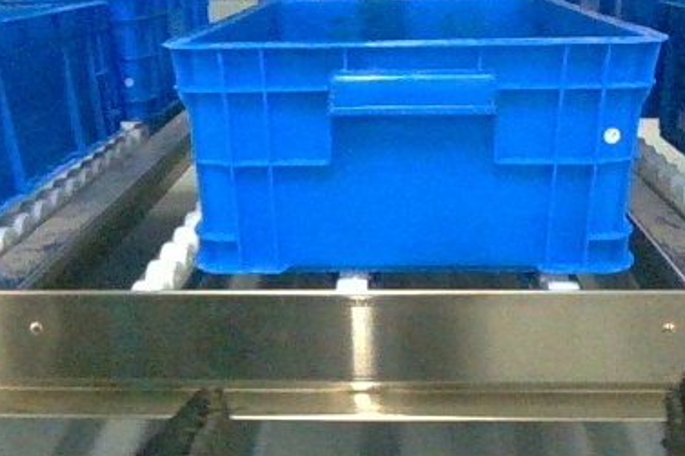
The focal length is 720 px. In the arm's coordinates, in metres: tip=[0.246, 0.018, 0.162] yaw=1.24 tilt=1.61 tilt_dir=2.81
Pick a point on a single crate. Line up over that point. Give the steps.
Single crate: pixel (409, 128)
Spot straight below the gripper: below the picture
Offset right in the picture ≈ 0.012 m
Offset up in the picture ≈ 0.370 m
Picture right, in the arm's axes = (cos(yaw), sin(yaw)) = (cos(1.24), sin(1.24)) = (0.325, 0.946)
Picture up, in the arm's axes = (-sin(yaw), cos(yaw)) = (-0.946, 0.325)
Move = offset right × picture right + offset up × picture up = 0.012 × (0.325, 0.946) + 0.370 × (-0.946, 0.325) = (-0.346, 0.132) m
Goal = tip + move = (0.246, 0.018) + (-0.346, 0.132) = (-0.100, 0.150) m
Distance to move = √((-0.346)² + 0.132²) = 0.370 m
Lined up already (within 0.02 m)? 0.370 ≥ 0.02, so no
